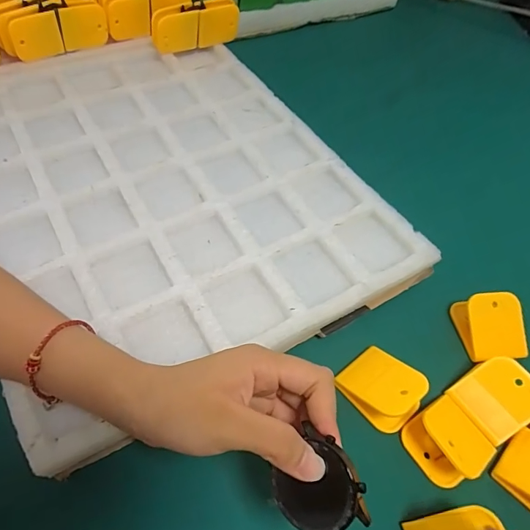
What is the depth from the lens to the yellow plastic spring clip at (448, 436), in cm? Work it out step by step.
Opposite edges: (420, 413), (477, 478)
Real span across the line of sight ≈ 6.1 cm
Span in the image = √((477 − 420)² + (478 − 413)²) = 86 px
Focal length ≈ 410 px
Distance = focal length × real span / span in the image = 410 × 6.1 / 86 = 29.1 cm
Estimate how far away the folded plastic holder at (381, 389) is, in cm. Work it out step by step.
Opposite edges: (355, 358), (411, 415)
Real span across the line of sight ≈ 6.1 cm
Span in the image = √((411 − 355)² + (415 − 358)²) = 80 px
Distance = focal length × real span / span in the image = 410 × 6.1 / 80 = 31.3 cm
